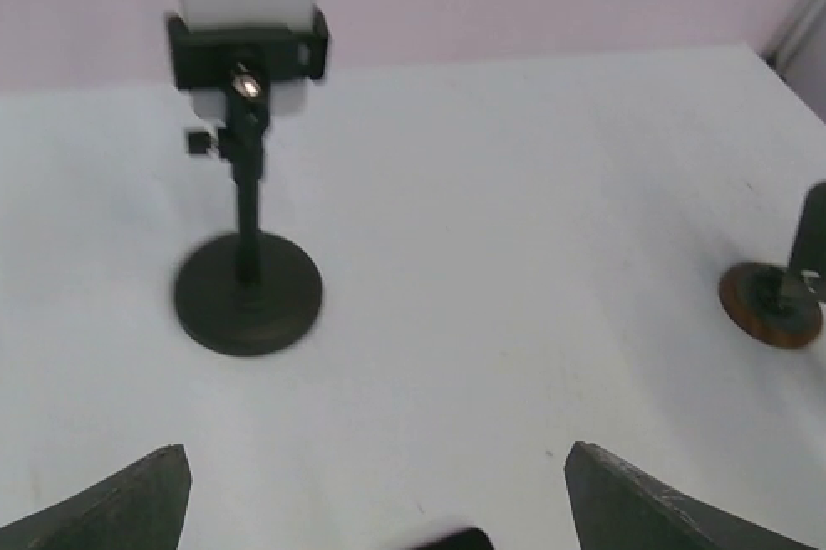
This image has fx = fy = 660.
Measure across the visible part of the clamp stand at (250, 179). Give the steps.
True size ≈ 20.8 cm
Edges: (247, 29), (255, 354)
Apparent size = √((255 - 247)² + (354 - 29)²) = 325 px
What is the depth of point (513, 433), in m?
0.468
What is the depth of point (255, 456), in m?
0.430
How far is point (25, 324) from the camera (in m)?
0.457
